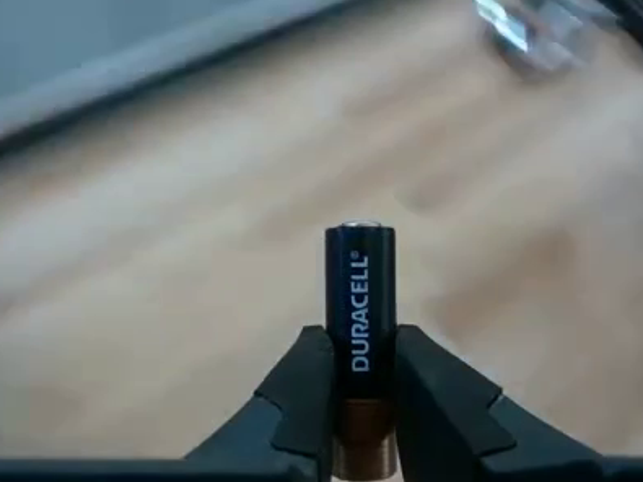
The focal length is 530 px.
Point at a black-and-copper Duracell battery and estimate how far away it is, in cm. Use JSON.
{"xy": [360, 241], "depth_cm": 10.0}
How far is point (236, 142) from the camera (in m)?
0.399
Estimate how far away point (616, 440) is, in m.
0.367
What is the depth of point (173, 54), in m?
0.406
